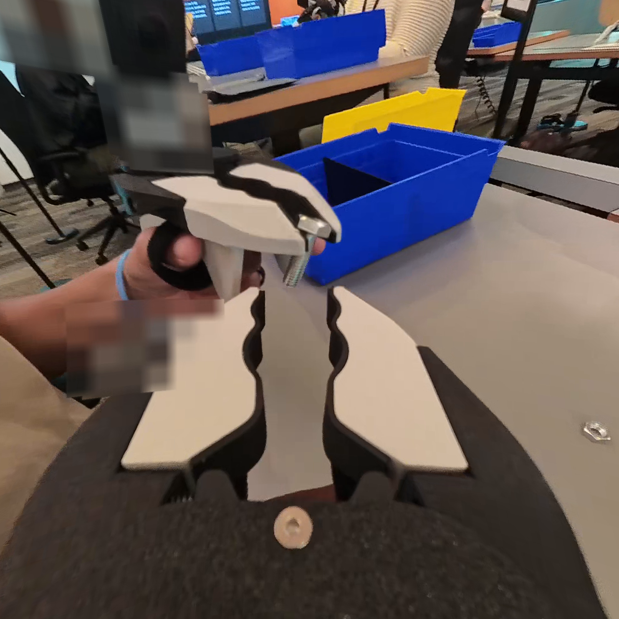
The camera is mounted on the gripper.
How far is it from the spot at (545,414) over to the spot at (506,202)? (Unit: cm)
37.5 centimeters
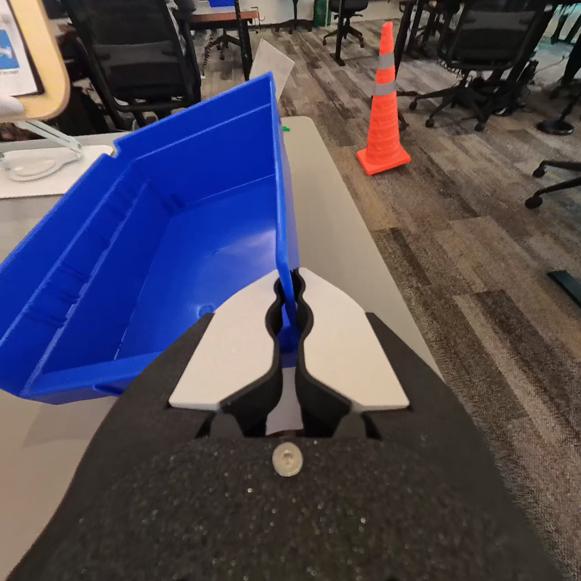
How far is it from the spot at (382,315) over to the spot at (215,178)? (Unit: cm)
27.6 centimeters
